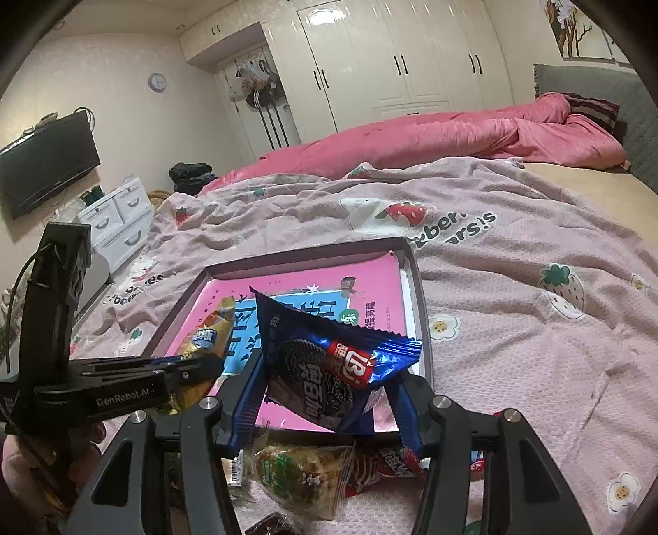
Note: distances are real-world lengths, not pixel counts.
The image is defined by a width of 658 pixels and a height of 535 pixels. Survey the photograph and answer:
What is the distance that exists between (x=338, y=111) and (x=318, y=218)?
228.4 cm

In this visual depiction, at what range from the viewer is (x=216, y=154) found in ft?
7.97

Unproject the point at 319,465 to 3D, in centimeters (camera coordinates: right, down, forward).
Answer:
(-0.4, 10.0, 11.7)

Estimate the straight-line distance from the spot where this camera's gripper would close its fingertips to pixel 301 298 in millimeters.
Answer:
166

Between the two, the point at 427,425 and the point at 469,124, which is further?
the point at 469,124

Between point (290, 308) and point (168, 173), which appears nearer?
point (290, 308)

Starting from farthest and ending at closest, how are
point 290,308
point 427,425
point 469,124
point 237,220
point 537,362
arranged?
point 469,124
point 237,220
point 537,362
point 290,308
point 427,425

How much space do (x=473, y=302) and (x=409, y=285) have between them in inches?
2.73

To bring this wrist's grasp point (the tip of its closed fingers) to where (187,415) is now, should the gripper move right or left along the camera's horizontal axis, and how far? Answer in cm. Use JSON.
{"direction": "left", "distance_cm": 4.5}

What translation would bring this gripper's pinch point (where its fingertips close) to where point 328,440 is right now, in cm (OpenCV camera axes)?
(0.1, 5.5, 0.2)

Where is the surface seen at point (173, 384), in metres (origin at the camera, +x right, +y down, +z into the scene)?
(-0.094, 0.060, 0.127)

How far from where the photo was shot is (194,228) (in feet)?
2.01

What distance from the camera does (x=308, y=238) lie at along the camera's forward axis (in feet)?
1.35

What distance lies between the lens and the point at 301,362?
0.318 ft

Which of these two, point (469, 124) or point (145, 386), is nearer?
point (145, 386)

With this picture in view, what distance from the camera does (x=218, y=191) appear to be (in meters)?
0.65

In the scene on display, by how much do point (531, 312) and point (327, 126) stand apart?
2.59 meters

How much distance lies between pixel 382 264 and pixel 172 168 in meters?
2.34

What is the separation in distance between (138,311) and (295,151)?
2.272 ft

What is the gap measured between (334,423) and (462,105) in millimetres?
2812

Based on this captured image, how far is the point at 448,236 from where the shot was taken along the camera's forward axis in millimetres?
291

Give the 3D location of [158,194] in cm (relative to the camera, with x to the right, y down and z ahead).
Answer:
(-119.6, -67.0, 143.0)

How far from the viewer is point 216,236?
19.07 inches

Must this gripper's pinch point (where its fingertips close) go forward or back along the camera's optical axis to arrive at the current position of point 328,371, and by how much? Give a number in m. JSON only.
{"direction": "back", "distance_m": 0.037}

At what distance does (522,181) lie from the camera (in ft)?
1.07

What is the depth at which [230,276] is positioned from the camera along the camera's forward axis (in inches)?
14.29

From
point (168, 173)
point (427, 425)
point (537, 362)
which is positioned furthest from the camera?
point (168, 173)
